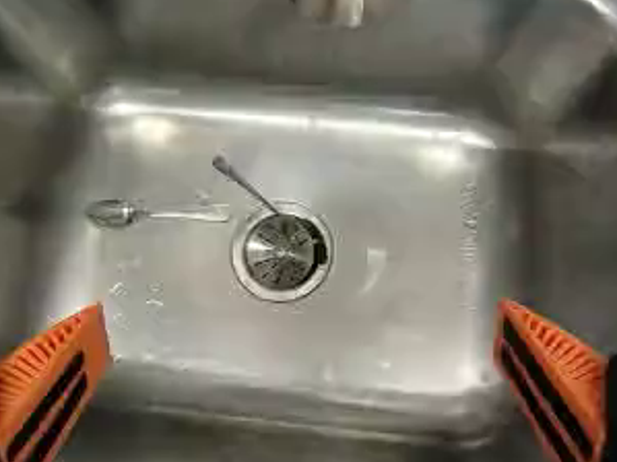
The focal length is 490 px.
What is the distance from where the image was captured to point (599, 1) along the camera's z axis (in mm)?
386

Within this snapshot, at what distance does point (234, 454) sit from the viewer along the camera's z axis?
1.394 feet

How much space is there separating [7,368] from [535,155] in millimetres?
479

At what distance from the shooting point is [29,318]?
0.47 metres

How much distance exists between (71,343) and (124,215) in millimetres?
407

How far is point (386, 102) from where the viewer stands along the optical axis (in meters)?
0.54

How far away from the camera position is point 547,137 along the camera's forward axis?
466 mm

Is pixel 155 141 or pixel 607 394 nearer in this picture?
pixel 607 394

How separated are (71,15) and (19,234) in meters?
0.21

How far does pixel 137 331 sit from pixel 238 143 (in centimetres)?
23.1

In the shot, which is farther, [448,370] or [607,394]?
[448,370]

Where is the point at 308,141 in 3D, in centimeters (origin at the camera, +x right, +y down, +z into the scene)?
(-0.2, -10.3, 55.8)

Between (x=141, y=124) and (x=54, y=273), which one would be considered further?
(x=141, y=124)

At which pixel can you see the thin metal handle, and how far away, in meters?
(236, 178), 0.549 meters

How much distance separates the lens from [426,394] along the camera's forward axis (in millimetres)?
506

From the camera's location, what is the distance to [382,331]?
522 millimetres

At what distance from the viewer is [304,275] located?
1.751 ft

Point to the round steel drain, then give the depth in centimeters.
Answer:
(285,252), 53.8 centimeters

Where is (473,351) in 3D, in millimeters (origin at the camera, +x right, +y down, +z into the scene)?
(166, 122, 511)
